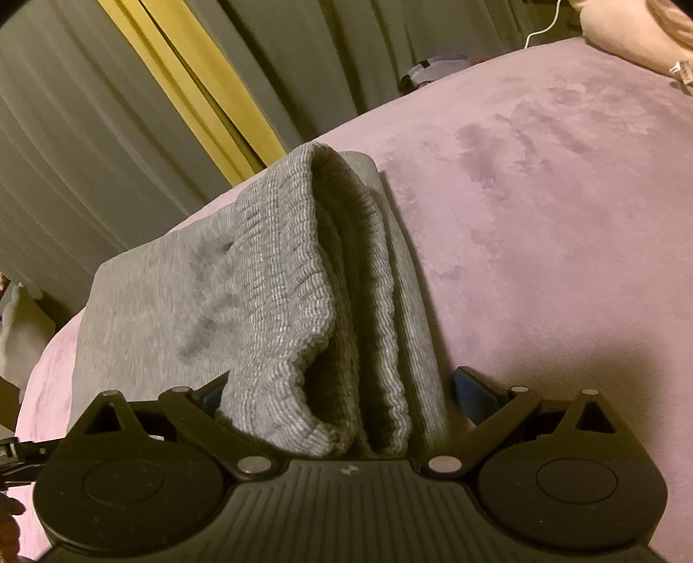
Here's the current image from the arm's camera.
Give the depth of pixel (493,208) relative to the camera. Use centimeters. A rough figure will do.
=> 18
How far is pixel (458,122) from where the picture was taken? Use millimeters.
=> 250
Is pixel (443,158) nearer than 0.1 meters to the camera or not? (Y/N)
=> N.
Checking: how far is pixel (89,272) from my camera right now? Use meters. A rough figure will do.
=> 1.10
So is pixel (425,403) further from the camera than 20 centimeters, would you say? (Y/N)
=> N.
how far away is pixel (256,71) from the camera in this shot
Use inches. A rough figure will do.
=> 30
